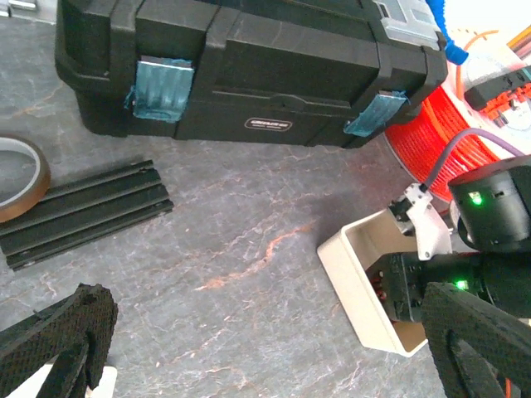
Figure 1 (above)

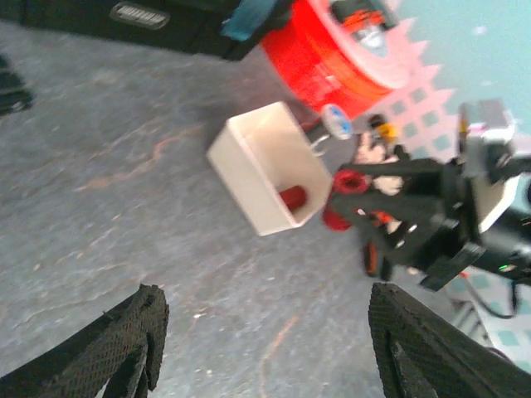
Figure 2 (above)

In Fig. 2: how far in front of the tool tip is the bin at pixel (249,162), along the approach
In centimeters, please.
About 28 cm.
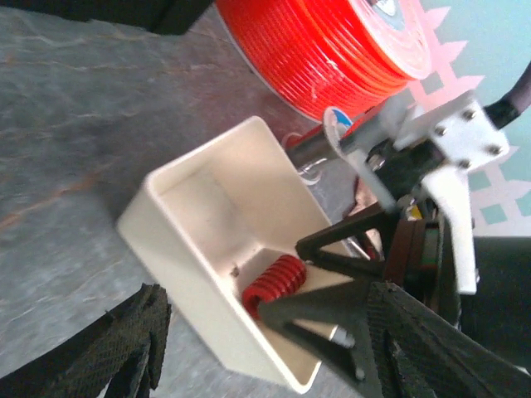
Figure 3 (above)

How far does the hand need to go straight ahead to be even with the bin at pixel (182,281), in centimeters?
About 8 cm.
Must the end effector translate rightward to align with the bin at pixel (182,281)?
No.
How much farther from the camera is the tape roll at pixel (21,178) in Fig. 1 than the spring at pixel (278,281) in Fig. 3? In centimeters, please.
8 cm.
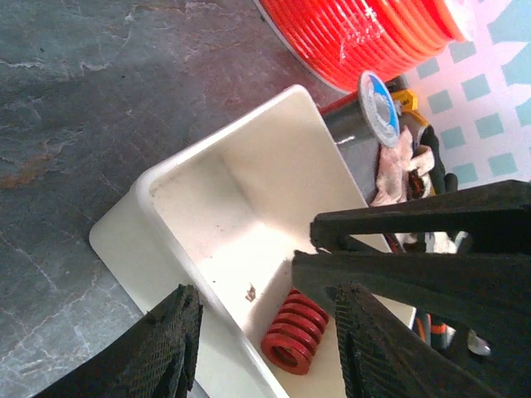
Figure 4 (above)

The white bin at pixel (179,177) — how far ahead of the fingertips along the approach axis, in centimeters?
About 9 cm.
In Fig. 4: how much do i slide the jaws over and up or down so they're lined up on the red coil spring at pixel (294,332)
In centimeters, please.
1 cm to the right, then 7 cm down.
